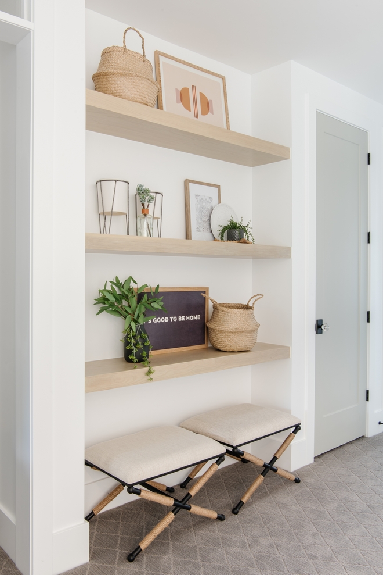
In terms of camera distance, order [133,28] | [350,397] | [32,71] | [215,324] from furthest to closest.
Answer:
1. [350,397]
2. [215,324]
3. [133,28]
4. [32,71]

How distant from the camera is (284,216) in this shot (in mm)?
2963

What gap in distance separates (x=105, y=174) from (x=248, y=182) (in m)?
1.11

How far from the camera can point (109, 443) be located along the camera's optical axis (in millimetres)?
2174

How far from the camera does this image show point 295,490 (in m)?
2.62

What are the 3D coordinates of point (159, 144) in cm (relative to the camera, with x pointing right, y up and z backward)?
(-18, 79, -258)

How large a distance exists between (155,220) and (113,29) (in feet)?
3.30

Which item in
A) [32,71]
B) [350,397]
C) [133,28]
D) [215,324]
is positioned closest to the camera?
[32,71]

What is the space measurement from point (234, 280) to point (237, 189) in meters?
0.60

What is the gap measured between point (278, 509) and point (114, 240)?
1.60 metres

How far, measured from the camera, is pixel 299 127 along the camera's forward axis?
9.74 ft

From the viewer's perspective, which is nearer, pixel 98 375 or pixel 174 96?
pixel 98 375

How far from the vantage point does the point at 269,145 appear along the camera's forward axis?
2.78m

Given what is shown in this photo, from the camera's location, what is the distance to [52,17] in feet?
5.93

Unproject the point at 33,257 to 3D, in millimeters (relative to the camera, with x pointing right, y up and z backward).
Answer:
(-601, 115, -1771)

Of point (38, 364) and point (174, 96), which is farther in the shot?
point (174, 96)

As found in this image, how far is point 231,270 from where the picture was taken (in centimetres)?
304

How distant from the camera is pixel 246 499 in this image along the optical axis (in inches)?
93.8

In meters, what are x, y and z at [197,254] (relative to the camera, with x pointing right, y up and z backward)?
(0.03, 0.17, -2.50)

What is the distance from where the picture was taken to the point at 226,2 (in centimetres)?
227

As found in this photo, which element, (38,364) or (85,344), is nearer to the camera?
(38,364)

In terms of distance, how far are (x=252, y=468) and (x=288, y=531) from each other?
2.49 ft

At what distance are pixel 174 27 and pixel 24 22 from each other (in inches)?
39.3
